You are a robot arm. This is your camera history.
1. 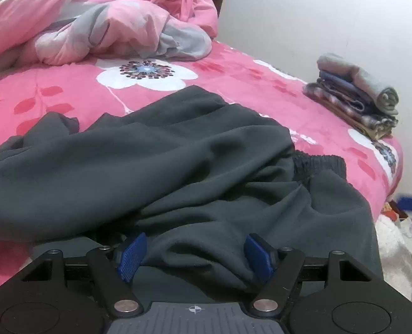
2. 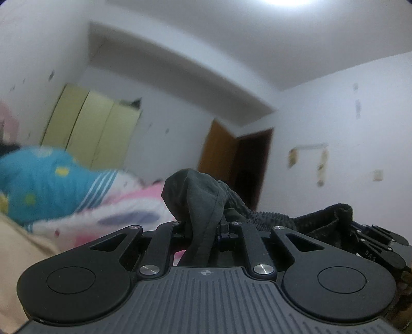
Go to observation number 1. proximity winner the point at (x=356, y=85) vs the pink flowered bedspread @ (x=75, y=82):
pink flowered bedspread @ (x=75, y=82)
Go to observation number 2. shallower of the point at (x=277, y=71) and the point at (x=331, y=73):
point at (x=331, y=73)
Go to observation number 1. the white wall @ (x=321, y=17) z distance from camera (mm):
1207
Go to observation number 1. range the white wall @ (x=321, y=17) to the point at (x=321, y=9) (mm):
61
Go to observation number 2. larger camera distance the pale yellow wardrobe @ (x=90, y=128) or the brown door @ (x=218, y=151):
brown door
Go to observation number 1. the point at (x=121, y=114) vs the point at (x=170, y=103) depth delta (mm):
88
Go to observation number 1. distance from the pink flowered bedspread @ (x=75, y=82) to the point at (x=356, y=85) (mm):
648
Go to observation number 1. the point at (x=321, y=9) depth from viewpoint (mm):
1178
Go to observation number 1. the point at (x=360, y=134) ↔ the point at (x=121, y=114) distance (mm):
544
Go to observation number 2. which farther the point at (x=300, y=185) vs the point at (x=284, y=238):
point at (x=300, y=185)
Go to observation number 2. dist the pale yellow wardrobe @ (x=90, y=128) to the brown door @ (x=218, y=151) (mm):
1751
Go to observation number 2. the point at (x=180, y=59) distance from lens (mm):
2019
